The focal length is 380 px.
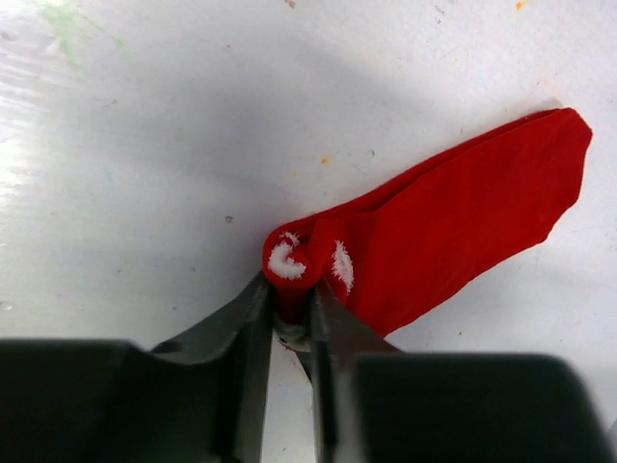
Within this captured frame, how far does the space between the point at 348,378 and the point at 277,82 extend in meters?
0.111

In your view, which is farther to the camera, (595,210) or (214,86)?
(595,210)

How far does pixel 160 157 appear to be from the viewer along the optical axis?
121 mm

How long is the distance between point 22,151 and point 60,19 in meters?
0.037

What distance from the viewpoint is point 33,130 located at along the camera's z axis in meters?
0.103

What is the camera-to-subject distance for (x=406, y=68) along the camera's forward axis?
0.482 ft

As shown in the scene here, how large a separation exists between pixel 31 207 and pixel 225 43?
0.249 ft

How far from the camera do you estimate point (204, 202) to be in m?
0.133

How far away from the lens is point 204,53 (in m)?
0.114

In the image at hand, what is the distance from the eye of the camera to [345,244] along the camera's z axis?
158 millimetres

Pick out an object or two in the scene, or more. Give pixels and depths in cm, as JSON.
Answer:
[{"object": "red socks", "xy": [453, 222], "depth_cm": 18.3}]

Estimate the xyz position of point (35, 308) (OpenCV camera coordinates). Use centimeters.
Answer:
(-8.9, 2.4, 12.2)

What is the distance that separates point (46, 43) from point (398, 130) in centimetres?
12.2

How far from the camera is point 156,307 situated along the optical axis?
0.140m

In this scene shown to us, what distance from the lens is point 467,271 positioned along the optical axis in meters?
0.201

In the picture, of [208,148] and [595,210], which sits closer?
[208,148]

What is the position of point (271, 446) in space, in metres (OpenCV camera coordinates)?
(-0.019, 0.114, 0.202)

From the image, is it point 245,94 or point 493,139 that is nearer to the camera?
point 245,94
